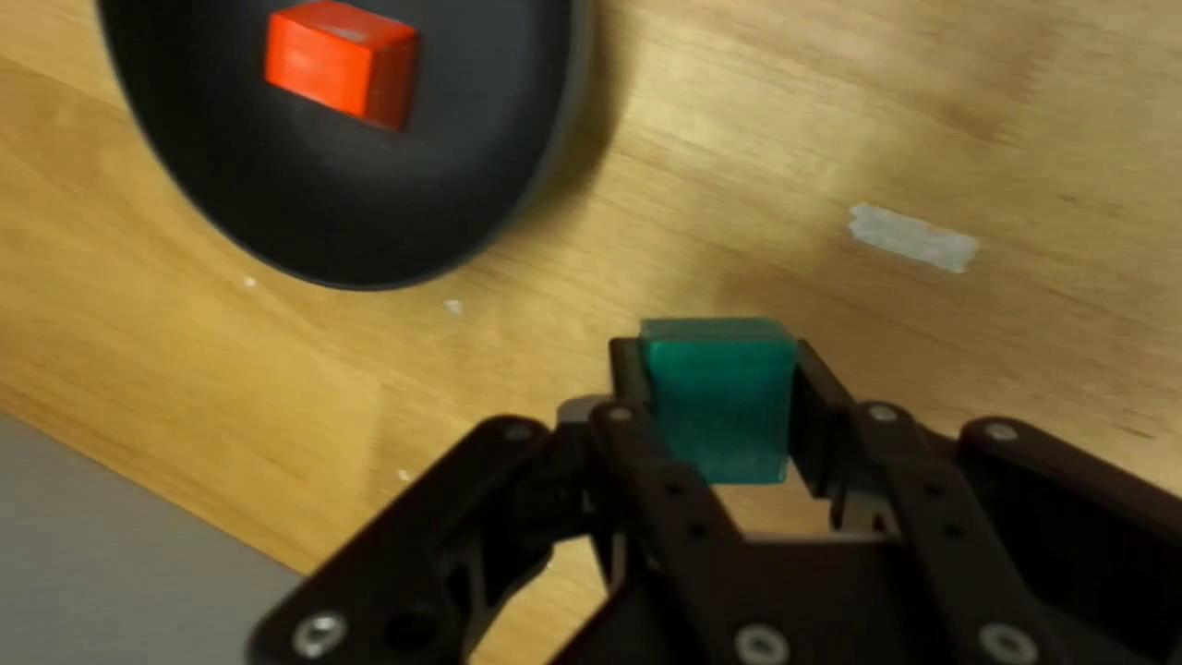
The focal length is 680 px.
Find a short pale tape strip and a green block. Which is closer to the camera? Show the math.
Short pale tape strip: at (913, 239), depth ≈ 22.9 cm
Green block: at (725, 407), depth ≈ 15.2 cm
Compare the depths: 15.2 < 22.9
Answer: green block
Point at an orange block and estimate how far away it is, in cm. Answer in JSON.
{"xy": [323, 59], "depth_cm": 24.1}
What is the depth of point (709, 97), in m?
0.236
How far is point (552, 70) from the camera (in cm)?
24.2
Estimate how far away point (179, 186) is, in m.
0.254
